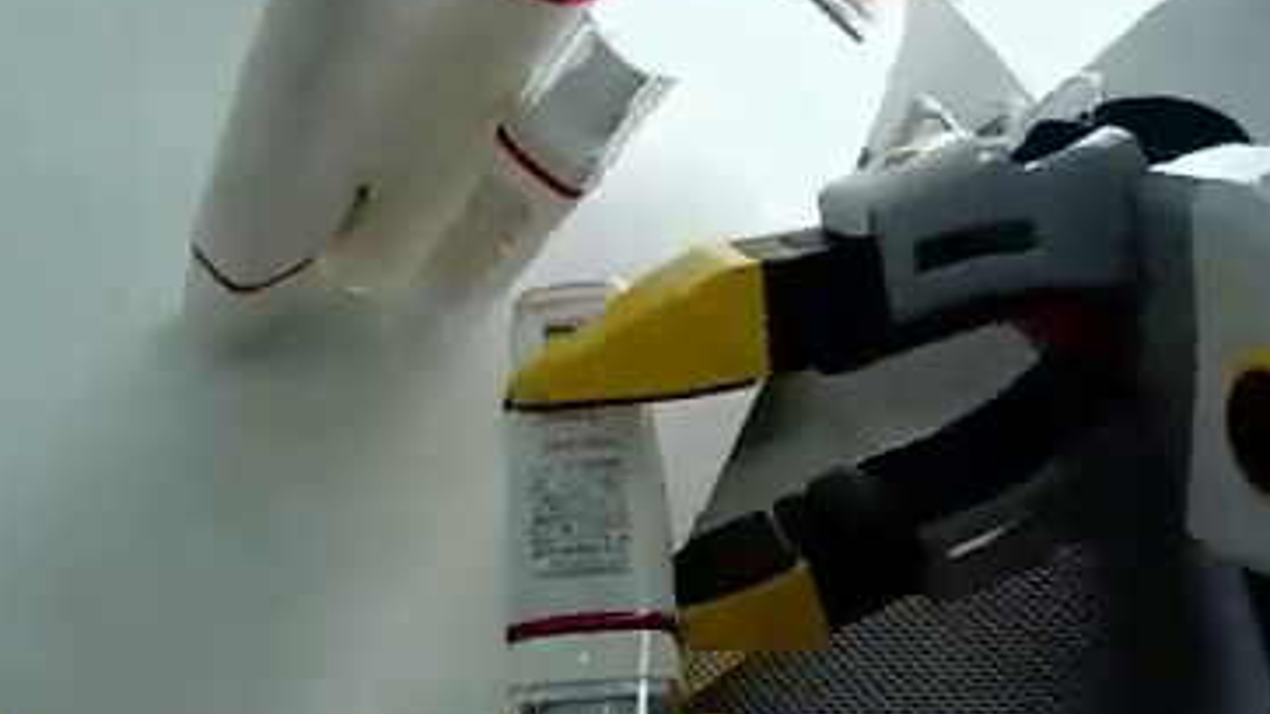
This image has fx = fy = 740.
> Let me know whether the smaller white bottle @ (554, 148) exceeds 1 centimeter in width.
Yes.
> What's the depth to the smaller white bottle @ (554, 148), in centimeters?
17.5 centimeters.
